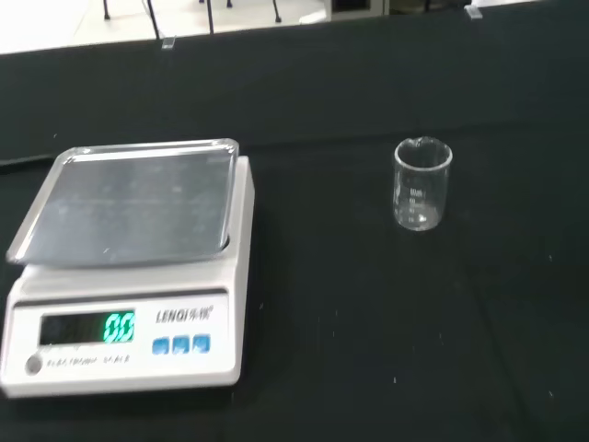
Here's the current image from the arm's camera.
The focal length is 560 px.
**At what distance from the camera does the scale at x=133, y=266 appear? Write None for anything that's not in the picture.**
0.470 m

